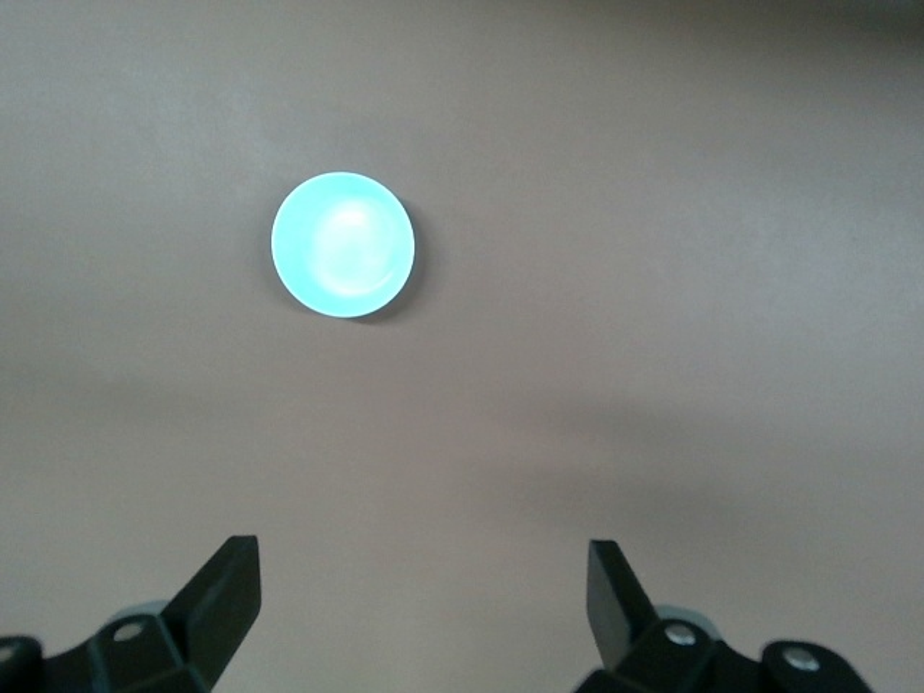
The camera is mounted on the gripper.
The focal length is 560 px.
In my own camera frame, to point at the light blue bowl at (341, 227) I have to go up.
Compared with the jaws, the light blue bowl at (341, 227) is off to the left.
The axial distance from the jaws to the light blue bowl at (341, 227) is 35.3 centimetres.
